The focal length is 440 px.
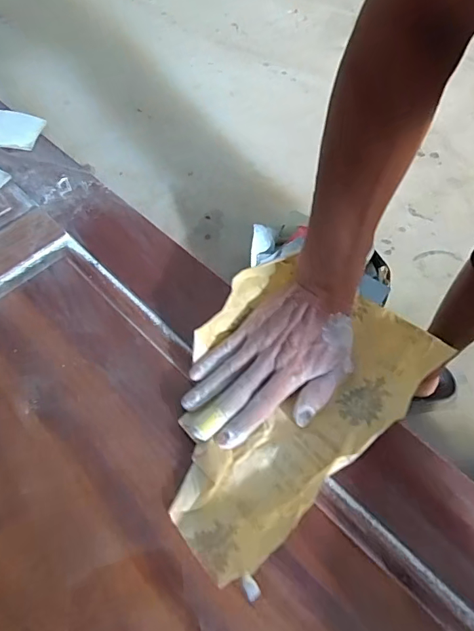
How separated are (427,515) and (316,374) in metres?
0.136

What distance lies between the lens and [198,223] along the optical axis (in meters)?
1.019

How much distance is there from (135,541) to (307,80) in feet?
4.404

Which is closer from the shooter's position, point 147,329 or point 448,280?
point 147,329

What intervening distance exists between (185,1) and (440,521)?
186.5 centimetres

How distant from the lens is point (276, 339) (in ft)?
1.347

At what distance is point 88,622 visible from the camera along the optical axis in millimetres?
332

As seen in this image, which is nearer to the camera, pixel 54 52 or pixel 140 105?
pixel 140 105

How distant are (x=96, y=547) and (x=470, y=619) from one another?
0.278 m

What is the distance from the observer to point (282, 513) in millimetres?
361

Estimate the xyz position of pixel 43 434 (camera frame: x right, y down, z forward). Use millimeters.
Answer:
(-167, 100, 387)

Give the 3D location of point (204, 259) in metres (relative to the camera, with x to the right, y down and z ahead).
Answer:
(-0.075, -0.132, 0.988)

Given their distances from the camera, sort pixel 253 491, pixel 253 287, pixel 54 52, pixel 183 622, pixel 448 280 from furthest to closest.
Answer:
pixel 54 52 → pixel 448 280 → pixel 253 287 → pixel 253 491 → pixel 183 622

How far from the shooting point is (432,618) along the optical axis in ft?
1.142

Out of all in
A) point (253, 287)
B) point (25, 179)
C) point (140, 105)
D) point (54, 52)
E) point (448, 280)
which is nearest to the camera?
point (253, 287)

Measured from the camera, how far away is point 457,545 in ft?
1.216

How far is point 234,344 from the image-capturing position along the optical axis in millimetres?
421

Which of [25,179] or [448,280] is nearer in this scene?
[25,179]

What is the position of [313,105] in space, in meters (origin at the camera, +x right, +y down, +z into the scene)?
(0.222, -0.613, 1.219)

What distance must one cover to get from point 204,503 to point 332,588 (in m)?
0.109

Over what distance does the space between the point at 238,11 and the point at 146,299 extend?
1.497 m

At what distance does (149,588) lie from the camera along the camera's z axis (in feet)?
1.122

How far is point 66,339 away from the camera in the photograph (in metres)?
0.433
